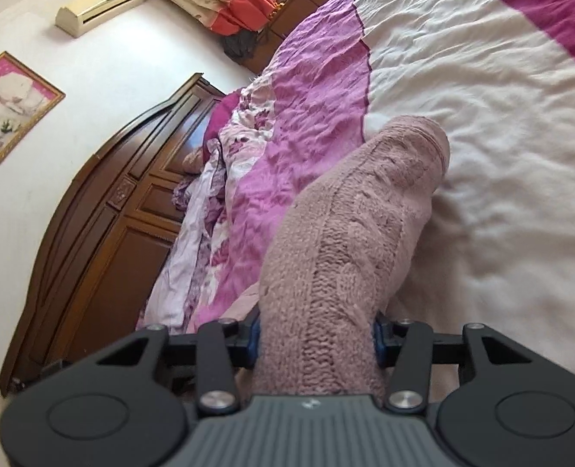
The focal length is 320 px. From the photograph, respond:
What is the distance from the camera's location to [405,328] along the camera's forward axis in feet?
0.308

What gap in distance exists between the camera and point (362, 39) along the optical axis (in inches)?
25.66

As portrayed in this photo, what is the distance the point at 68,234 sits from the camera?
118.8cm

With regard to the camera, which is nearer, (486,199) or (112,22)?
(486,199)

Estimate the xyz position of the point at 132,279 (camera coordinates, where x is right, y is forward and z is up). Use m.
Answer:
(-0.627, 1.188, -0.183)

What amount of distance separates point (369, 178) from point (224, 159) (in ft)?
3.249

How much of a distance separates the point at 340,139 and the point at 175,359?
482mm

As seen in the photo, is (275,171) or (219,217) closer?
(275,171)

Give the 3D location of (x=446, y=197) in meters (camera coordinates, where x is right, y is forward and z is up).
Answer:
(0.129, 0.239, 0.030)

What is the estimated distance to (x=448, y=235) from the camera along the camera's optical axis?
21.5 centimetres

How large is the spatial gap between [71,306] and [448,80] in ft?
4.522

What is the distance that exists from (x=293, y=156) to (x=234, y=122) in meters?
0.638

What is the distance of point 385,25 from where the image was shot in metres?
0.572

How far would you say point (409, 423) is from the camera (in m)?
0.049

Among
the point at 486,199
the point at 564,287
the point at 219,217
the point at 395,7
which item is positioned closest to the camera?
the point at 564,287

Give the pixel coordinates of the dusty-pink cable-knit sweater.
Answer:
(351, 239)

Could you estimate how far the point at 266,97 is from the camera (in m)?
1.112

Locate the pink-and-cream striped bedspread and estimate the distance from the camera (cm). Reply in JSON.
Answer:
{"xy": [524, 135], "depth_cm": 19.3}

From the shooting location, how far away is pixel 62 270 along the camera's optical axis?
43.98 inches
